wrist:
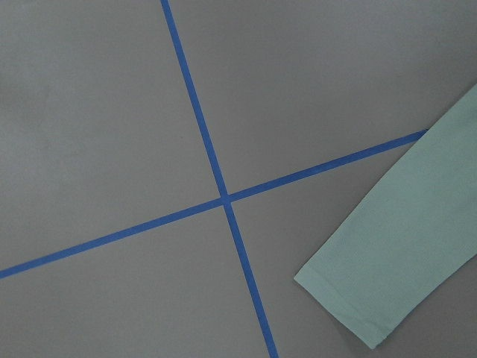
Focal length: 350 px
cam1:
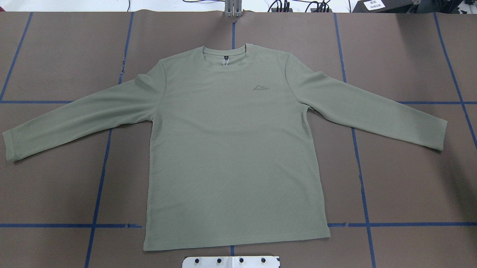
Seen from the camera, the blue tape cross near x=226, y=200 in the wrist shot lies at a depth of 0.440 m.
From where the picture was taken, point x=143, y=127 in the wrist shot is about 0.464 m away.
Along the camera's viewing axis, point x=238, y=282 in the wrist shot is 0.426 m out.
